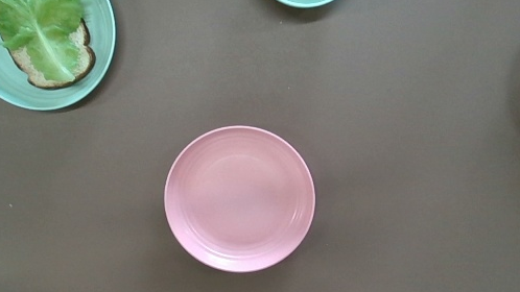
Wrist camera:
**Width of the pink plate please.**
Roughly 19.6 cm.

